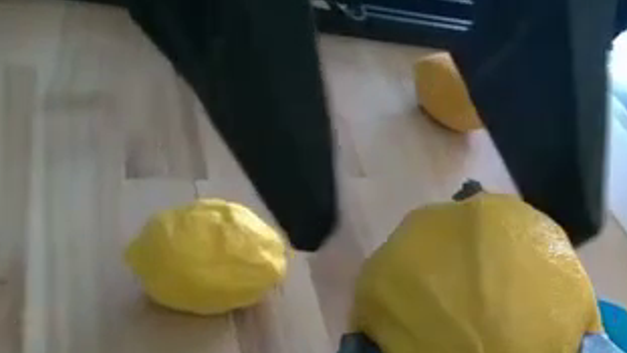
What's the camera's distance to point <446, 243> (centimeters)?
9.4 cm

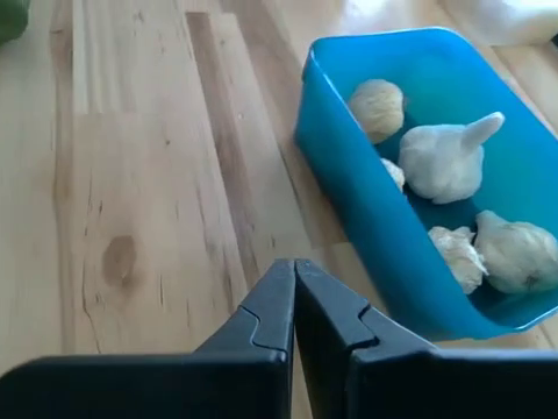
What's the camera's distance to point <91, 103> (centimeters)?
24.5 cm

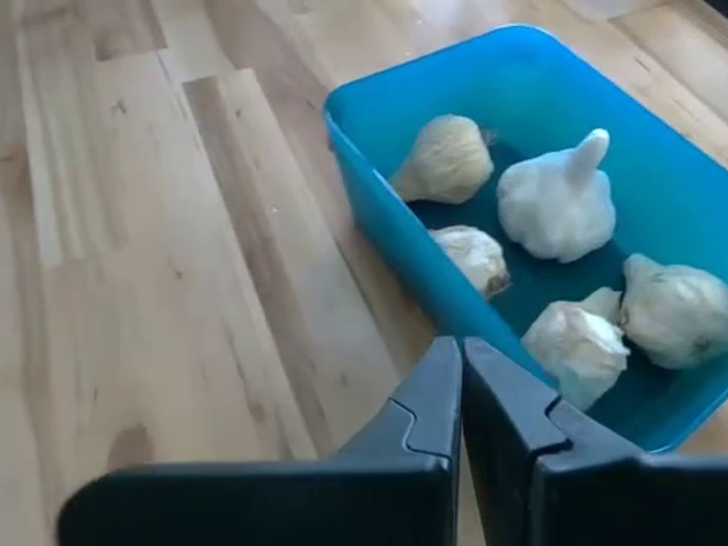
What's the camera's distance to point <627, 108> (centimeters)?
20.6 cm

